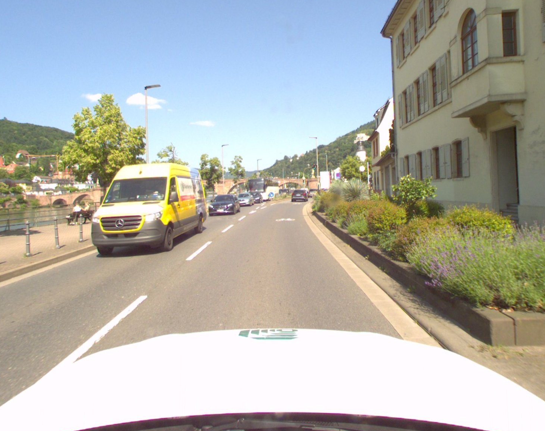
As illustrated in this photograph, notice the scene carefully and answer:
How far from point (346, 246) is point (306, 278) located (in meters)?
3.36

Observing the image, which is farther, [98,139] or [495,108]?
[98,139]

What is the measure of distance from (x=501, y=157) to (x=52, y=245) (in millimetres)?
15249

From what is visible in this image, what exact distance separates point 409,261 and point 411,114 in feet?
55.2

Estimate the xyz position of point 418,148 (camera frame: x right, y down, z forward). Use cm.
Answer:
(770, -352, 1924)

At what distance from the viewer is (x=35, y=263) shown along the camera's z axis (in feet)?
27.7

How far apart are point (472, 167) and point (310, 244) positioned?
7.80m

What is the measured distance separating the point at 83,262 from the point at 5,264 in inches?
64.4

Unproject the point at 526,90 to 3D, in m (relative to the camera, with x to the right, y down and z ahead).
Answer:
(7.15, -3.48, 10.22)

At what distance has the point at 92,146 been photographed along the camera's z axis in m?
19.8

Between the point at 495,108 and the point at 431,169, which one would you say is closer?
the point at 495,108

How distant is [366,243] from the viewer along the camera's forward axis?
26.2ft

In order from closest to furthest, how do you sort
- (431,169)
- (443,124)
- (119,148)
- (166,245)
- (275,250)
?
1. (275,250)
2. (166,245)
3. (443,124)
4. (431,169)
5. (119,148)

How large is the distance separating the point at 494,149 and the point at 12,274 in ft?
46.6

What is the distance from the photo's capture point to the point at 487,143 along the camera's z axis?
41.1ft

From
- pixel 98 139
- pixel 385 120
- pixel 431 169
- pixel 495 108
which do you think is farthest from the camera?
pixel 385 120

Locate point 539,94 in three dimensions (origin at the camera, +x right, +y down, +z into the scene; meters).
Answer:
(7.16, -3.22, 9.75)

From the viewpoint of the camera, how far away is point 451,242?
438 centimetres

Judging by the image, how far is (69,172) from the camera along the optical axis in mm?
22838

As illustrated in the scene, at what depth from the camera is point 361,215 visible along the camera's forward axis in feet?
33.7

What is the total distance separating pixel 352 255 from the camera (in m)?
8.01

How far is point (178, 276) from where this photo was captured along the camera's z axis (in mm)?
6868

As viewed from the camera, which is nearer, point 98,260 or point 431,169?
point 98,260
